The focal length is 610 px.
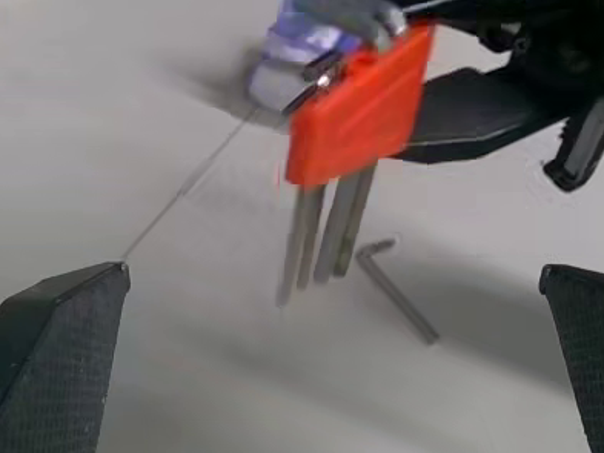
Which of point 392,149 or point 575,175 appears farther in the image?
point 575,175

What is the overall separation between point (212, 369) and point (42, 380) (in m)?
0.187

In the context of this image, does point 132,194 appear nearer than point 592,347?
No

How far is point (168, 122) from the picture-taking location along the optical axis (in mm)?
388

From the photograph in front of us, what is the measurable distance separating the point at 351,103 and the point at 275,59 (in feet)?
1.039

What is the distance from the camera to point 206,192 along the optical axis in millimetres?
342

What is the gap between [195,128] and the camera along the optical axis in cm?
39.1

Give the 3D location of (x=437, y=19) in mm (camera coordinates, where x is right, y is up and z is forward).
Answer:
(26, 41, 120)

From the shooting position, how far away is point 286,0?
16.17 inches

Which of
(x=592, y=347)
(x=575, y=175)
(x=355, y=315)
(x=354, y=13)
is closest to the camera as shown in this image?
(x=592, y=347)

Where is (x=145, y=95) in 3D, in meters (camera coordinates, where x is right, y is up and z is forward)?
(-0.105, 0.088, 0.406)

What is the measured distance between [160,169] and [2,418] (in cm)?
29.7

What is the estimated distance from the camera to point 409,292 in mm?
319

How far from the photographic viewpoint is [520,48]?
0.172 meters

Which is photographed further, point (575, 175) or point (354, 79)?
point (575, 175)

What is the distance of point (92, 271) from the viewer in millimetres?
92

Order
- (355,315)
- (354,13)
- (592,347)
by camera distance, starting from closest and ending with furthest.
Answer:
(592,347)
(354,13)
(355,315)

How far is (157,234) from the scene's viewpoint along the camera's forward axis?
30.6cm

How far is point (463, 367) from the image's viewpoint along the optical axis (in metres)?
0.286

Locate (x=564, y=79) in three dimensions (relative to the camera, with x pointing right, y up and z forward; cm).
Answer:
(7.0, 3.9, 16.4)

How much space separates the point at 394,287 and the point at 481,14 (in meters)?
0.210

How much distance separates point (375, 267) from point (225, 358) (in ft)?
0.352
